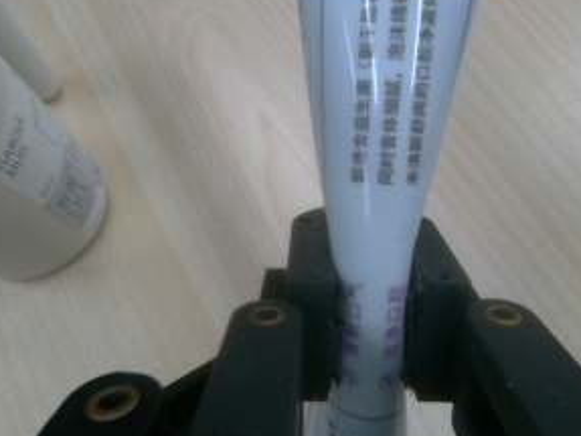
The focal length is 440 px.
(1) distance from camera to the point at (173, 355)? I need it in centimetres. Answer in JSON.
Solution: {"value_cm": 19.5}
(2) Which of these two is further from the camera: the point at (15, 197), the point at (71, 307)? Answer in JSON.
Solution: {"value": "point at (71, 307)"}
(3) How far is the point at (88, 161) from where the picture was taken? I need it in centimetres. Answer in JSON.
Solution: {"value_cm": 19.5}
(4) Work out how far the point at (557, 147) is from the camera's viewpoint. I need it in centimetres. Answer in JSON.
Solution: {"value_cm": 22.4}
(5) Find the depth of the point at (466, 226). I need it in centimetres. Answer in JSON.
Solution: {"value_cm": 21.1}
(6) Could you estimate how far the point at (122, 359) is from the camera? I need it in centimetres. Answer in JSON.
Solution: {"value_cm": 19.5}
